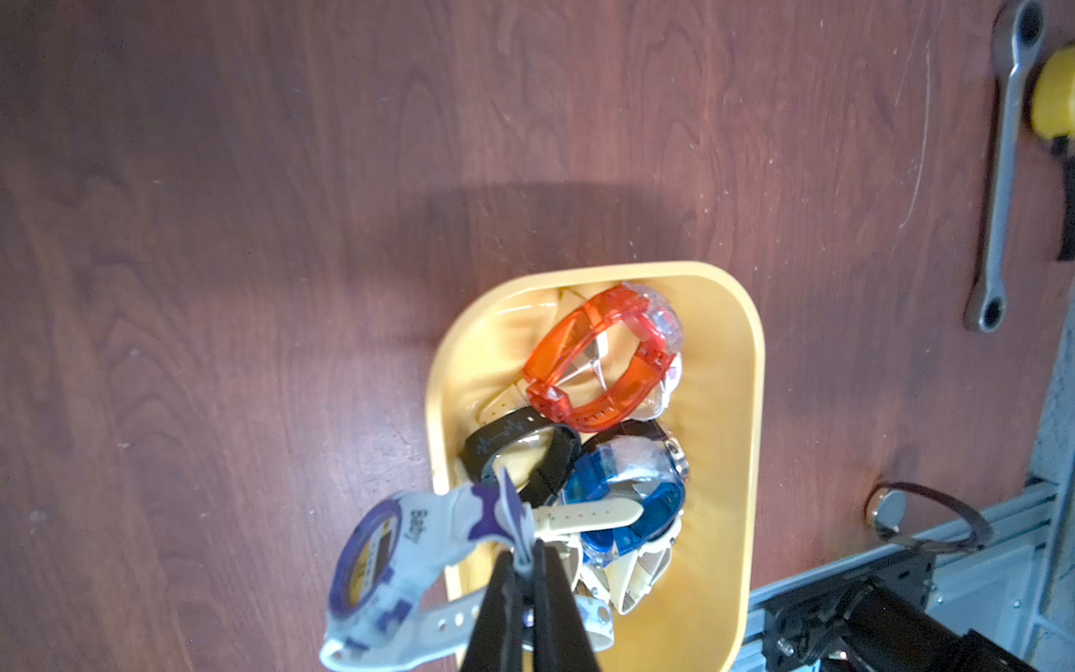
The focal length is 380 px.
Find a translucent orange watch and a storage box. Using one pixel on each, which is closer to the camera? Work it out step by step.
Translucent orange watch: at (632, 304), depth ≈ 18.2 cm
Storage box: at (685, 628), depth ≈ 23.1 cm
Compare the depths: 18.2 < 23.1
Closer: translucent orange watch
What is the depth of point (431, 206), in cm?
19.4
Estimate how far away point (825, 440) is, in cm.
30.9
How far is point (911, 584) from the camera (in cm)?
35.8
